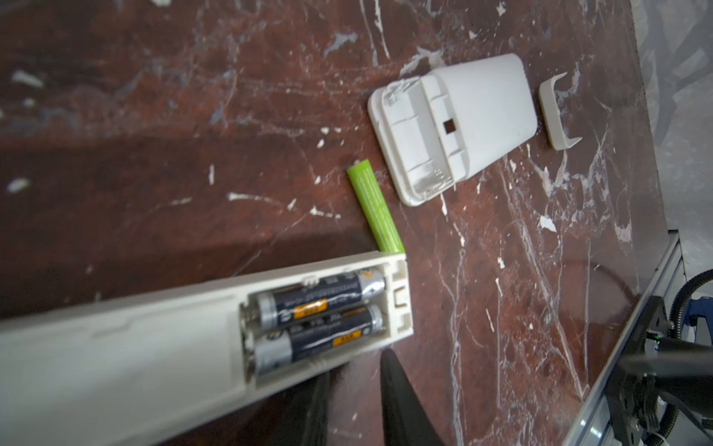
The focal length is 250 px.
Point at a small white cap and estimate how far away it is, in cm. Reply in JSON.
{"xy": [556, 116], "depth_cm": 19.7}
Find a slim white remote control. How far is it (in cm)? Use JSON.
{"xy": [155, 348], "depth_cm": 5.6}
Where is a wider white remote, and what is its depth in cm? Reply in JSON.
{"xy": [478, 116], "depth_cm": 13.2}
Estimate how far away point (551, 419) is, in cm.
18.5
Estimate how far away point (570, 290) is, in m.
0.214
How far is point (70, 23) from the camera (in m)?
0.069
